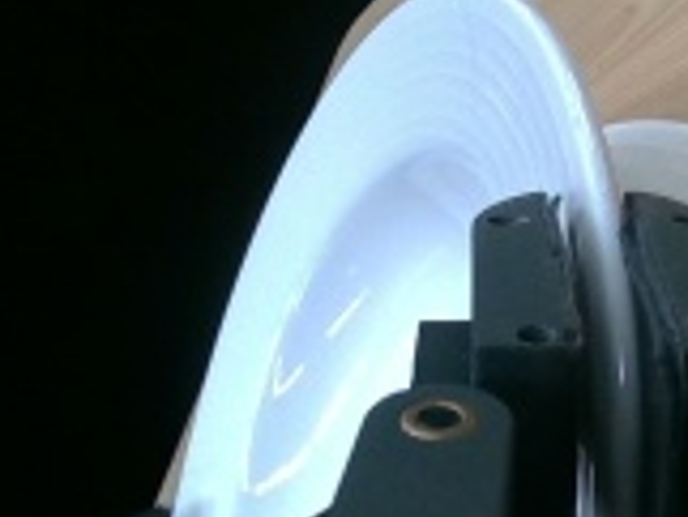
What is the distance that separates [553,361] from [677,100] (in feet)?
0.651

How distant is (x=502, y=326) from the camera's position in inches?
3.10

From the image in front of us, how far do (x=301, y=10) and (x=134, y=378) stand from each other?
0.610m

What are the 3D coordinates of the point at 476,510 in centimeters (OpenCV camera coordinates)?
(0.9, 1.7, 6.2)

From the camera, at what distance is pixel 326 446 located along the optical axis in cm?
22.8

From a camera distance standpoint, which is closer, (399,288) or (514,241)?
(514,241)

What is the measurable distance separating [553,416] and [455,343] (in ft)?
0.050

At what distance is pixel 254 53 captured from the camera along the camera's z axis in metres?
1.456

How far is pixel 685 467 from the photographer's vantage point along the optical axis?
0.073 meters

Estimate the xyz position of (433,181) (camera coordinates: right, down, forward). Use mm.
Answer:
(20, -16, 198)

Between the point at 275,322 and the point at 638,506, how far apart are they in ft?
0.578

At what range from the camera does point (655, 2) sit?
29.0cm

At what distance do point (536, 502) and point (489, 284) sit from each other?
2.0 cm

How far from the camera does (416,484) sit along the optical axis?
6.5 cm

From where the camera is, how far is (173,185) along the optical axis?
4.571 feet

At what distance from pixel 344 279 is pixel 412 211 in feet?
0.102

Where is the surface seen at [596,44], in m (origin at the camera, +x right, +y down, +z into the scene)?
(0.089, -0.076, 0.317)

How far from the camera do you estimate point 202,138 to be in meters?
1.417

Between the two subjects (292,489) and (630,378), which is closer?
(630,378)

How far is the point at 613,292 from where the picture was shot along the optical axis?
8.9cm
